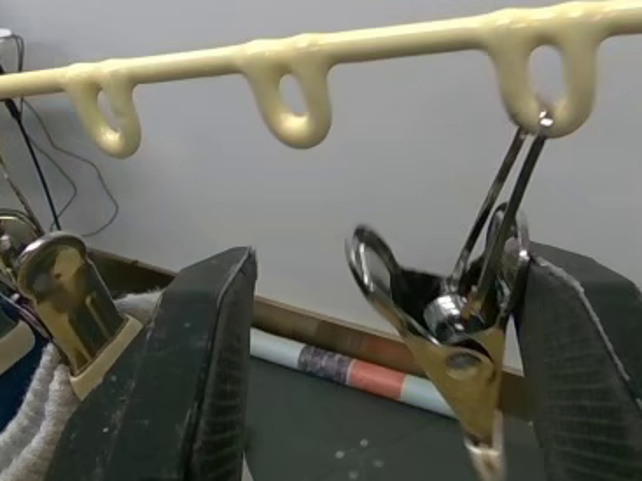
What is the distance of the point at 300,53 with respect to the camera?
9.9cm

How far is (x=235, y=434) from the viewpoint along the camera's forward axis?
8.0 cm

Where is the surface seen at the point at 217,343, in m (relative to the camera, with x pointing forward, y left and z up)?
(0.075, 0.011, -0.011)

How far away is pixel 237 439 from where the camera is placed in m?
0.080

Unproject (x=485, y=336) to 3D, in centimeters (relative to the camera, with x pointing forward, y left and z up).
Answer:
(10.9, -2.6, -1.5)

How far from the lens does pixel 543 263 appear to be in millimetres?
93

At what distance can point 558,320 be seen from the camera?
0.085 m

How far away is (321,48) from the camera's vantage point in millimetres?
98

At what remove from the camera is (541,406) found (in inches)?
3.62

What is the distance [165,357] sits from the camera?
0.073 metres

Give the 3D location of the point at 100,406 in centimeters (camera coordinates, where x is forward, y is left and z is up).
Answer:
(6.9, 2.2, -1.6)

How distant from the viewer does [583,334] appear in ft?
0.252
